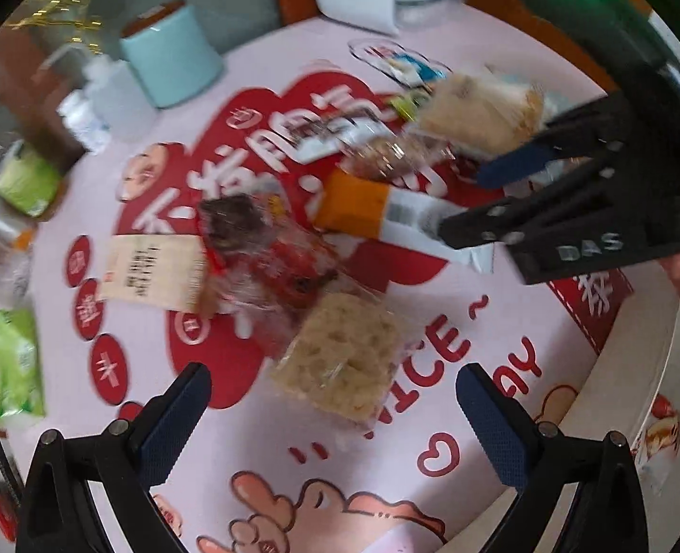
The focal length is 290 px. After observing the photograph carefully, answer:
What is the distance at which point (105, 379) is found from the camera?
175 mm

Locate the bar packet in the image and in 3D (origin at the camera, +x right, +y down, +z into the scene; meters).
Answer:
(360, 202), at (0.014, -0.049, 0.192)

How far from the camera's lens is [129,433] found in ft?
0.190

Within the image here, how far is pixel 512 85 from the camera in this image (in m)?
0.187

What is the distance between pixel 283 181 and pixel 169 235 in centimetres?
10.1

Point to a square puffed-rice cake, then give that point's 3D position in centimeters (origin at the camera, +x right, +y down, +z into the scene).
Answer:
(342,355), at (0.2, 4.1, 15.1)

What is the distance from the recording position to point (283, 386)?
0.481 feet

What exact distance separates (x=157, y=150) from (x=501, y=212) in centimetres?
32.7

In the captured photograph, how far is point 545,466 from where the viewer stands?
0.157 ft

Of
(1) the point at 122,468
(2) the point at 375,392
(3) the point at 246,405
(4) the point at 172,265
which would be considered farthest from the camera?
(4) the point at 172,265

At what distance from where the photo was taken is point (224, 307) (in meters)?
0.191

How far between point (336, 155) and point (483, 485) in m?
0.274

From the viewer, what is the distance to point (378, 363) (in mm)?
154

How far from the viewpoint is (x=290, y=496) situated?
0.147 m

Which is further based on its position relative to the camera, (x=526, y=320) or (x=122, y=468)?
(x=526, y=320)

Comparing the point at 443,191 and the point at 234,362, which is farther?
the point at 443,191

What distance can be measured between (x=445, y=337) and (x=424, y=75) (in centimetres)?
26.0

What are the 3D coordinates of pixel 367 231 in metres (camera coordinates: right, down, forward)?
(0.019, -0.031, 0.196)

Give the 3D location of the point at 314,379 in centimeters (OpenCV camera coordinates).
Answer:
(-1.3, 5.4, 14.6)

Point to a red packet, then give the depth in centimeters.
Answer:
(281,255), 16.7 centimeters
